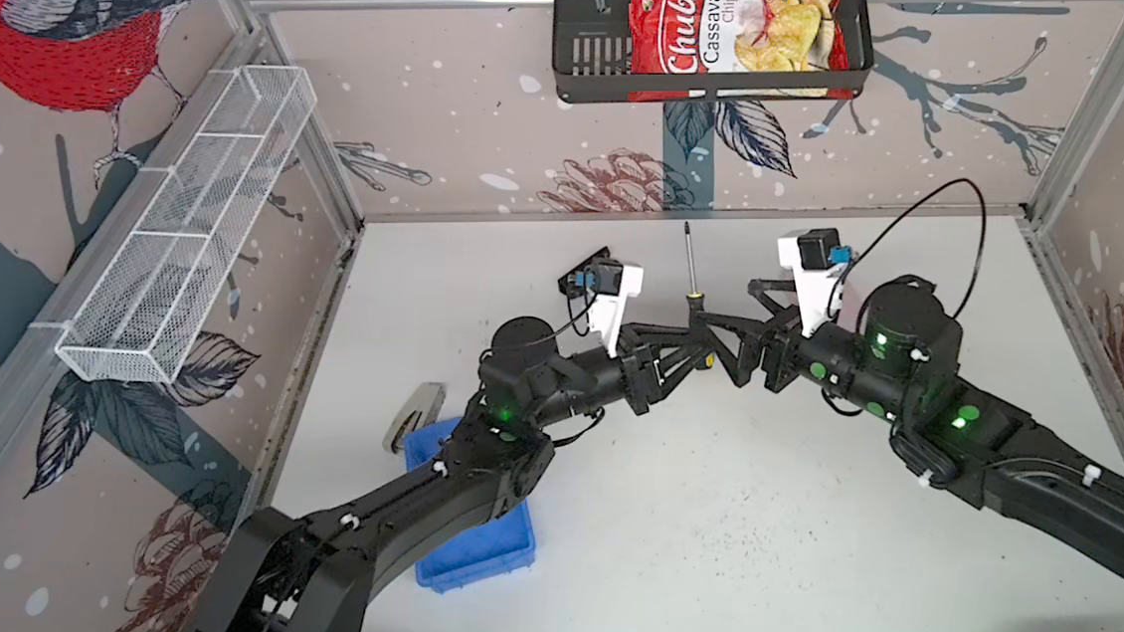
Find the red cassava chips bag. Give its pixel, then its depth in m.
(691, 14), 0.892 m
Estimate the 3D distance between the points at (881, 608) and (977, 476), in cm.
36.5
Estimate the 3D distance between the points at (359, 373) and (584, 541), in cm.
42.6
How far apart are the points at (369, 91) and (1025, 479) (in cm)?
100.0
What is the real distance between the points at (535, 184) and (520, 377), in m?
0.674
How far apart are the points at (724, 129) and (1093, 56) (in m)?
0.544
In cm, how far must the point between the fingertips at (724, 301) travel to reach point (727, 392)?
10.3
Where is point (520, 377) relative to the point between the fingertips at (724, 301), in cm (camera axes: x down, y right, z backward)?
6.1, -18.3, 11.5
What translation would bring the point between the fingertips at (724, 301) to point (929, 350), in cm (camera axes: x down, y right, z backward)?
3.1, 13.7, 18.6
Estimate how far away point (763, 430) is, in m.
0.978
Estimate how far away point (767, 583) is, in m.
0.852
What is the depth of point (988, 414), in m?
0.571
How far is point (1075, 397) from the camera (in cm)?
102.1
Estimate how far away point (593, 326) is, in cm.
70.7
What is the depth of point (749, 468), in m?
0.946
